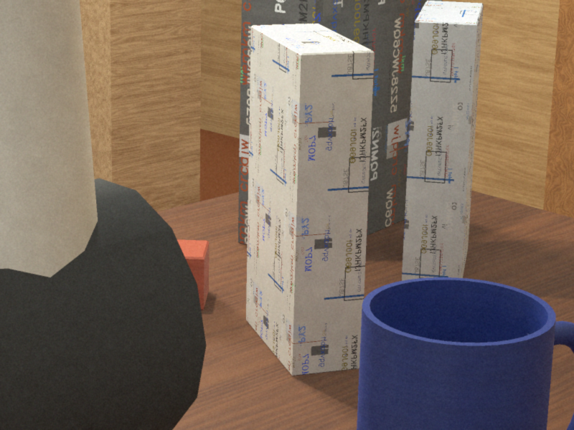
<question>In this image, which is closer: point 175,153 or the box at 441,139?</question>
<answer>The box at 441,139 is in front.</answer>
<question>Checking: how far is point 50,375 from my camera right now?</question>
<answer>Its depth is about 0.42 meters.</answer>
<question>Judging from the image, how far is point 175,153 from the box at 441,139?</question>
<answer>My estimate is 2.73 meters.</answer>
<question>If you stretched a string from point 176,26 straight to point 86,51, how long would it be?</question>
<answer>Just about 0.22 meters.</answer>
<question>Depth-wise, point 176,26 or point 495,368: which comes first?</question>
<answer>It looks like point 495,368 is nearer.</answer>
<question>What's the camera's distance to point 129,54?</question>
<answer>Depth: 3.41 meters.</answer>
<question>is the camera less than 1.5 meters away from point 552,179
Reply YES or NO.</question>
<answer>NO</answer>
